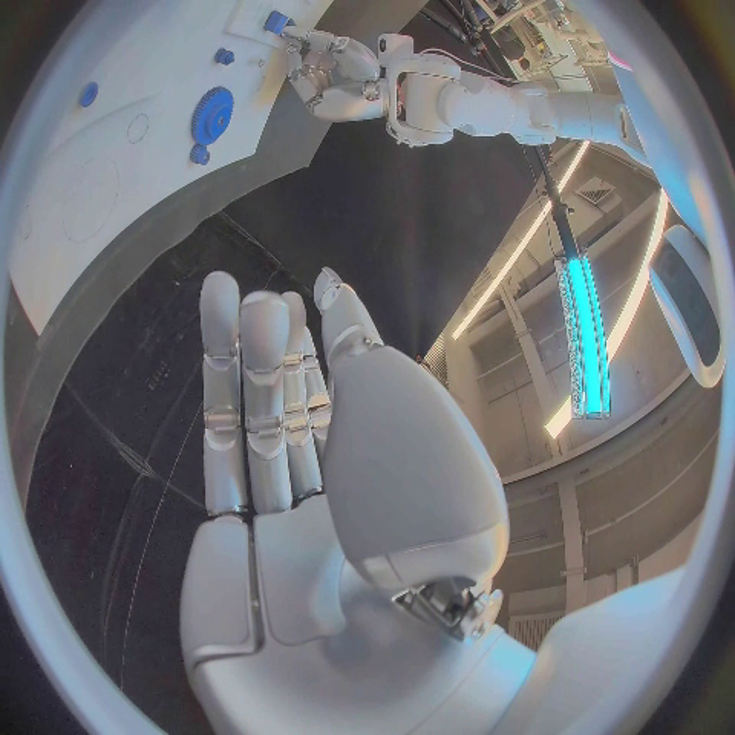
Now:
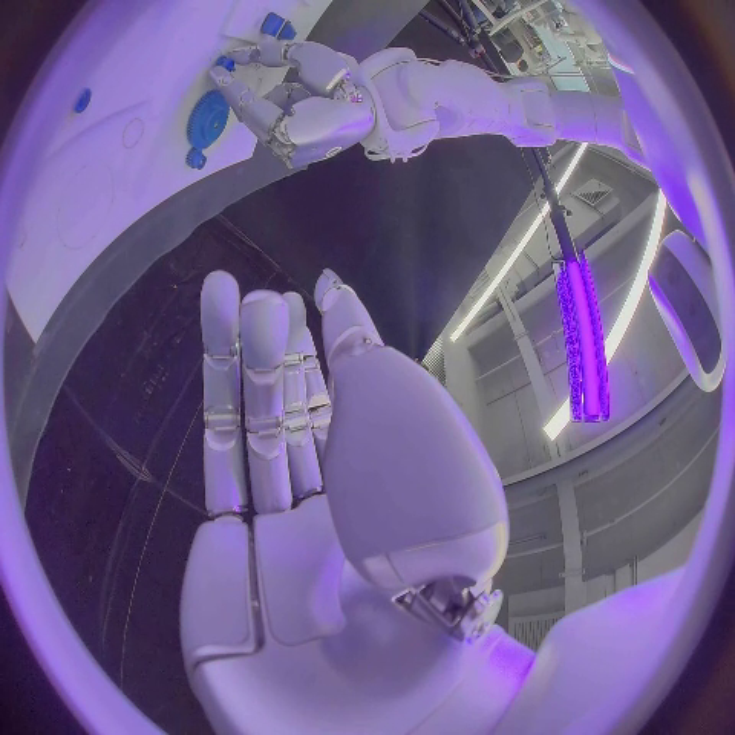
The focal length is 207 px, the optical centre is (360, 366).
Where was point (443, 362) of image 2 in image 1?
[444, 360]
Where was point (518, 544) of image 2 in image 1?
[519, 543]
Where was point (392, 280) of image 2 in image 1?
[394, 278]
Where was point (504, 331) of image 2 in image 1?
[506, 329]
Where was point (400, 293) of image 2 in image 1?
[402, 290]
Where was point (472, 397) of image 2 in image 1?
[473, 395]
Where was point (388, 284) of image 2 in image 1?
[389, 281]
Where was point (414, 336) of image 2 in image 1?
[415, 334]
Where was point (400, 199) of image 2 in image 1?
[402, 197]
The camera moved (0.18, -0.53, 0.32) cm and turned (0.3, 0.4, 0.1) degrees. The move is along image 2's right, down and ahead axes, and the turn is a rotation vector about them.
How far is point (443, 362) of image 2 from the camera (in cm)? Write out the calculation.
In image 1: (444, 360)
Lens distortion: small
With the camera's turn undone = (444, 360) rotated by (-0.3, -0.4, -0.1) degrees = (442, 361)
Parallax in x = 442 - 443 = -1 px, too small to triangulate
Depth by eye ~ 187.8 cm
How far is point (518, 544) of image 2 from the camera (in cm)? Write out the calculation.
In image 1: (519, 543)
Lens distortion: too large to triangulate
Depth by eye ~ 125.0 cm
